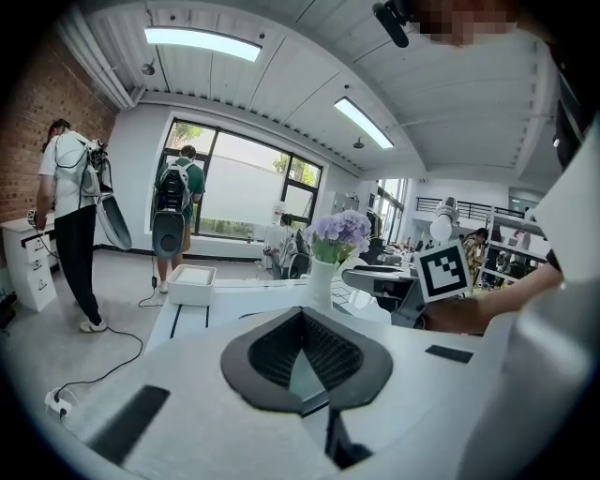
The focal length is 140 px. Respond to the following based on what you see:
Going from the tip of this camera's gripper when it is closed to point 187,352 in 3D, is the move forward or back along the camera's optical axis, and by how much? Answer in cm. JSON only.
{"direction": "back", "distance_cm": 6.1}

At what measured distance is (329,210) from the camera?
3108mm

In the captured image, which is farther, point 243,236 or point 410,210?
point 410,210

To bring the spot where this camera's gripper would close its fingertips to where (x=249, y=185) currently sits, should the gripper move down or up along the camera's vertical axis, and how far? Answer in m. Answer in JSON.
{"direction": "up", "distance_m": 1.159}

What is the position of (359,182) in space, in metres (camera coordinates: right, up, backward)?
(1.739, 1.669, -3.836)

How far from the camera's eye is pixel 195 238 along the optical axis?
224.6cm

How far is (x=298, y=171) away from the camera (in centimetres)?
320.1

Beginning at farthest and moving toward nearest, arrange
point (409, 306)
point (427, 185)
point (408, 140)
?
point (427, 185) → point (408, 140) → point (409, 306)

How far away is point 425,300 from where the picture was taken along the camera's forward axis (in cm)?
12.9

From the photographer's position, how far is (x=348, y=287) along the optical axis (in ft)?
2.207

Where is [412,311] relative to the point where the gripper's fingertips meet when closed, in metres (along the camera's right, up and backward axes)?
(0.135, -0.039, -0.030)

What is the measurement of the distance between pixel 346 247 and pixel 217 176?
2928 mm

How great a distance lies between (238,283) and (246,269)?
2.134m

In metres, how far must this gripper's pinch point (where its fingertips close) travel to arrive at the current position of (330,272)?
0.179

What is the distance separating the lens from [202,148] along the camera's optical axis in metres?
2.045

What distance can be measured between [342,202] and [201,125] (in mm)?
3359

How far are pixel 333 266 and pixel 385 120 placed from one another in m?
2.603

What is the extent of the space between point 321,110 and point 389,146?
1.224 metres

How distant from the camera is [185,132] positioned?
179.2 centimetres

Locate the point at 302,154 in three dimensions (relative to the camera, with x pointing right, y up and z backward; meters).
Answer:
(0.043, 1.950, -2.972)

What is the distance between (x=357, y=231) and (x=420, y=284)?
13.9 centimetres

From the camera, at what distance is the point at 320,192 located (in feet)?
11.413

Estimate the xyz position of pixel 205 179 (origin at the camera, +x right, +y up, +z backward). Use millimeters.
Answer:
(-1767, 1111, -2247)

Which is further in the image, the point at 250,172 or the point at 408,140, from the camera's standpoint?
the point at 250,172

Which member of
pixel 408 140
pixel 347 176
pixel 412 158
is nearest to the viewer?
pixel 408 140

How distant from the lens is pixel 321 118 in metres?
1.995

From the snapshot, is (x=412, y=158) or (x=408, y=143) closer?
(x=408, y=143)
